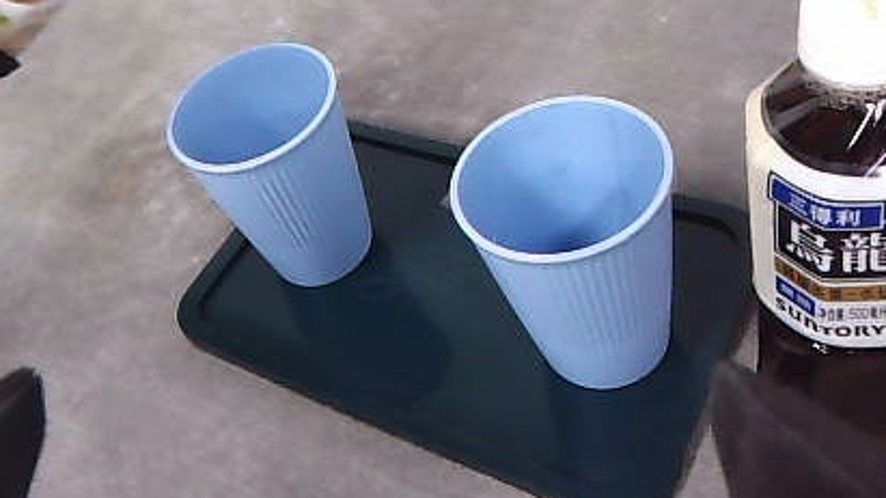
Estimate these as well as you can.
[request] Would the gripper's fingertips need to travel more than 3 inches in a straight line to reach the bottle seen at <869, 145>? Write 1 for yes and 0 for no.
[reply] 1
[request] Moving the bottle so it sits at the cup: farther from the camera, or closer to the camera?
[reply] Farther
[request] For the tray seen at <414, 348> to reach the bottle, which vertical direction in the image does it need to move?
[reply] Up
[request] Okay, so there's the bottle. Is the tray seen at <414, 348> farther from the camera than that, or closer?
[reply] Farther
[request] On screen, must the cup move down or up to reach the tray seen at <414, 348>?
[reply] Down
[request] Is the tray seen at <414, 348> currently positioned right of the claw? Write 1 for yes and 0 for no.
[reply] 1
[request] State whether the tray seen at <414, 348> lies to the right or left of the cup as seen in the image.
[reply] Left
